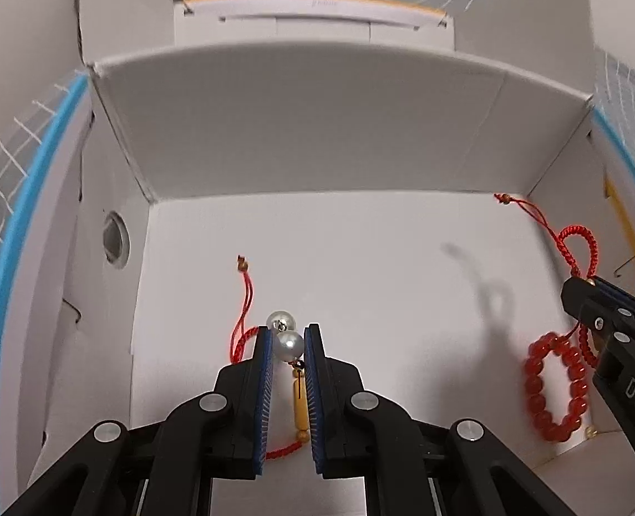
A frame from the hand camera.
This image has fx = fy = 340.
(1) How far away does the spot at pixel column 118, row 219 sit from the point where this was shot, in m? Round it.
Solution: 0.18 m.
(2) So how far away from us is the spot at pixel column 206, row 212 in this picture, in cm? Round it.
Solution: 23 cm.
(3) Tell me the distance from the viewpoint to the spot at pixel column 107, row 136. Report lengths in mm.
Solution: 155 mm.
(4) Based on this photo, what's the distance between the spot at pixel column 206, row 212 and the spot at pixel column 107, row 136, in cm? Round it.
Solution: 9 cm.
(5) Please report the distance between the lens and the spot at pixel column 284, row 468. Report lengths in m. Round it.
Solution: 0.16 m.
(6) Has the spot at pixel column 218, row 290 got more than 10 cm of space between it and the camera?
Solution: Yes.
